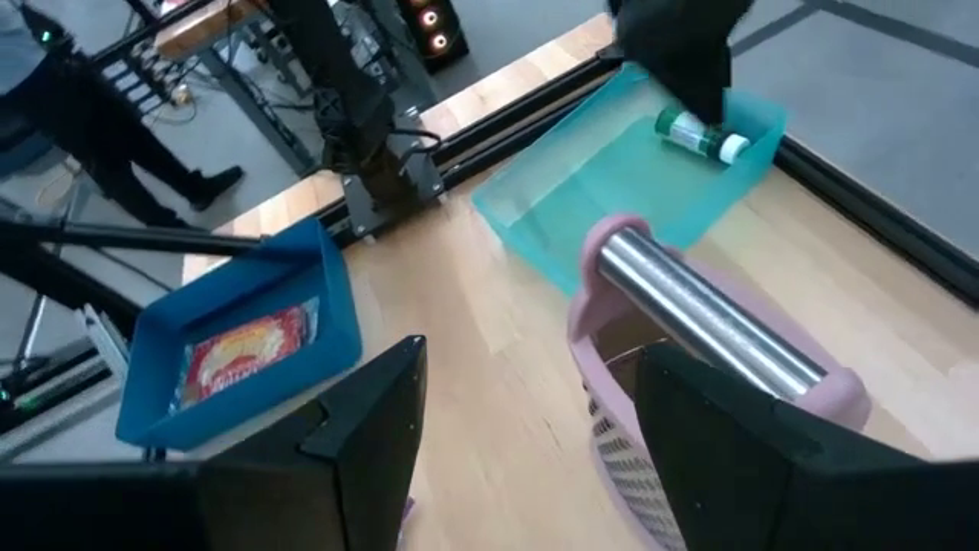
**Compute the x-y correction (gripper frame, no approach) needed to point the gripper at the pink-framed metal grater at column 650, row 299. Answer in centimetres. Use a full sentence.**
To center the pink-framed metal grater at column 650, row 299 on the tool axis, the gripper moves 5.3cm right and 2.2cm down.

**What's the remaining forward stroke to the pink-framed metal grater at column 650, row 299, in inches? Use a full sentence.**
Along where the gripper points, the separation between its tips and the pink-framed metal grater at column 650, row 299 is 3.2in.

